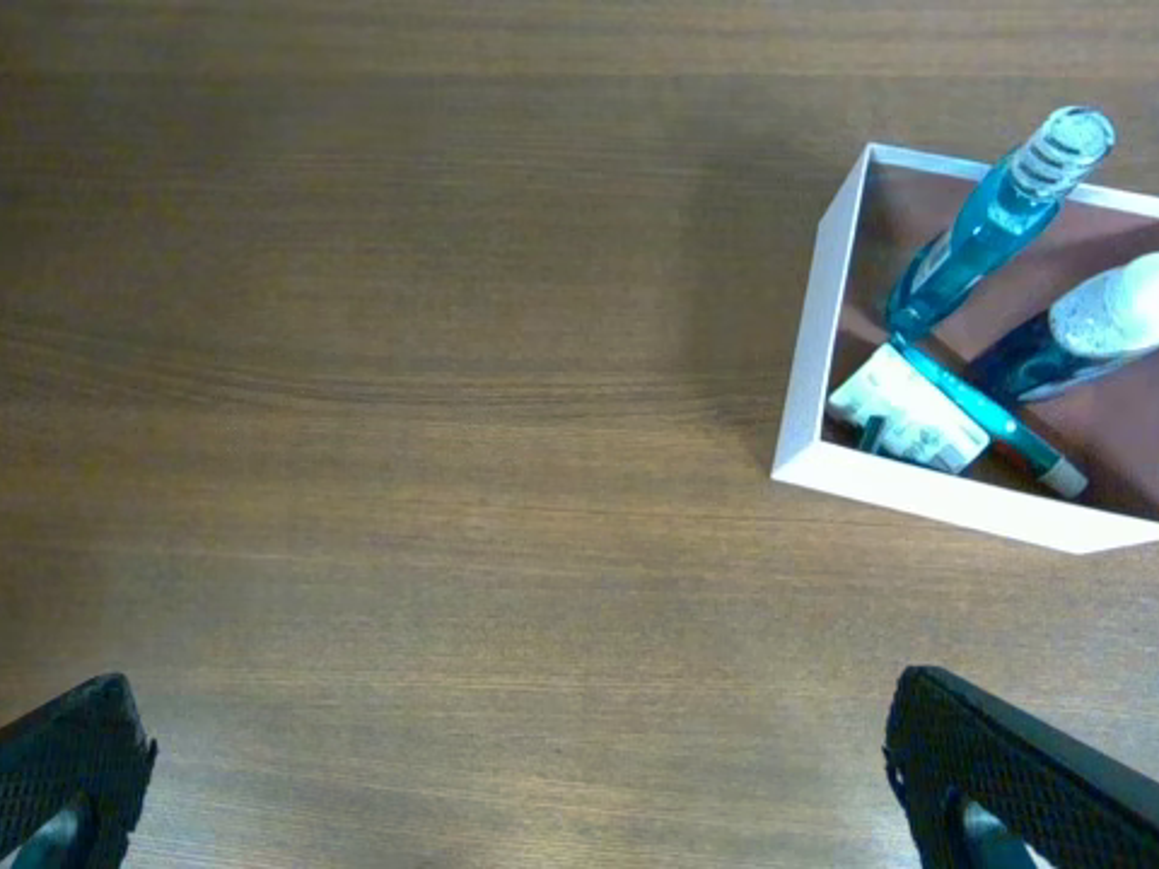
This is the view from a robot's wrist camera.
Q: how wide the translucent teal plastic bottle @ (1010, 208) is (cm)?
A: about 3.7 cm
Q: what length is the translucent teal plastic bottle @ (1010, 208)
Give it in cm.
A: about 17.4 cm
Q: Depth of the translucent teal plastic bottle @ (1010, 208) from the viewer (cm)?
A: about 39.7 cm
Q: How far into the scene is the white plastic bottle @ (1138, 305), counting from the camera (cm)?
A: about 39.0 cm
Q: Distance between the white plastic bottle @ (1138, 305) and the translucent teal plastic bottle @ (1010, 208) please
Give it in cm.
A: about 7.9 cm
